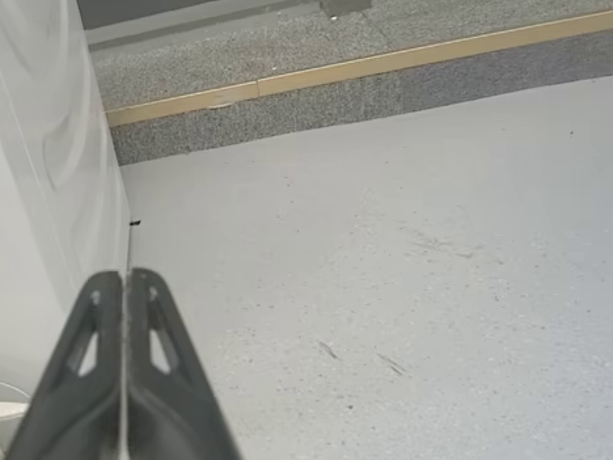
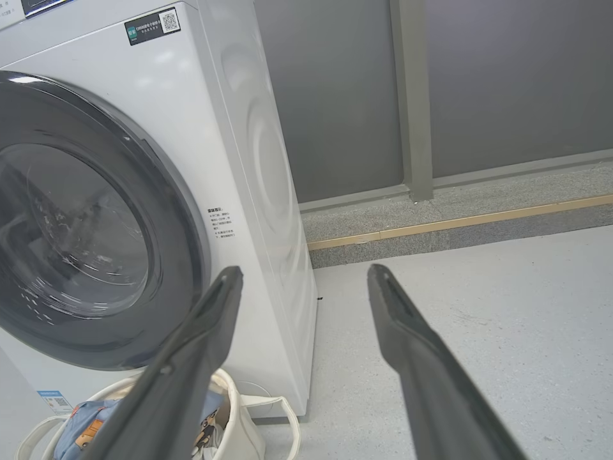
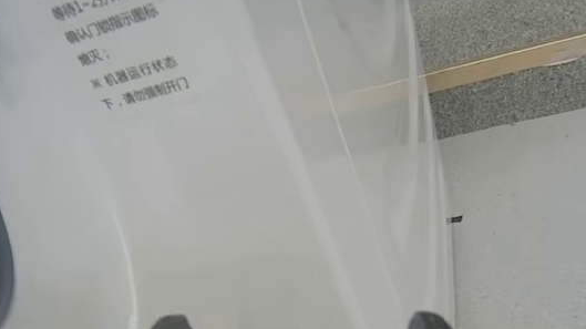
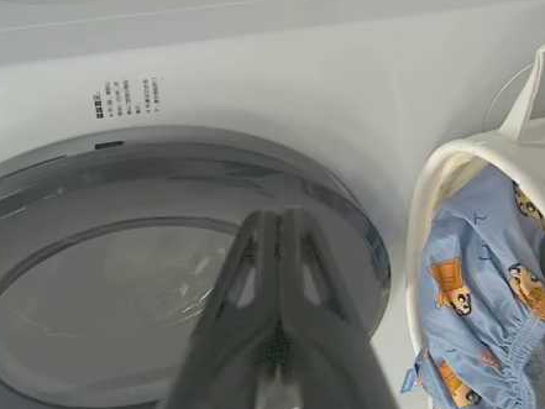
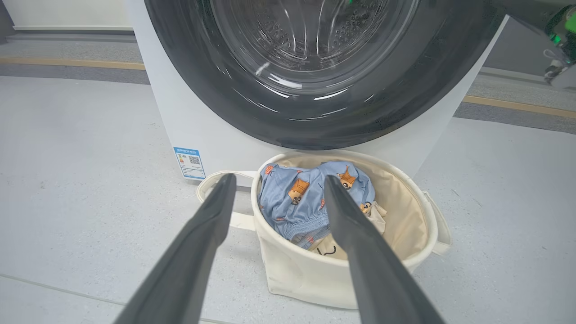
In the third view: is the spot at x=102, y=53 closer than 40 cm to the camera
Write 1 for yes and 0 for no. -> 1
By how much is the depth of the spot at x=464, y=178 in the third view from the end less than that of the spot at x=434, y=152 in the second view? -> 60.8 cm.
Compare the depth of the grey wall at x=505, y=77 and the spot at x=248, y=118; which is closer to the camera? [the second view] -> The spot at x=248, y=118.
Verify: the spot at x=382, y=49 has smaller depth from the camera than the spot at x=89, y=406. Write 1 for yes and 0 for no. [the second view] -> 0
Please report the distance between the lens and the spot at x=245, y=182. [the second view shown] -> Around 48.3 cm.
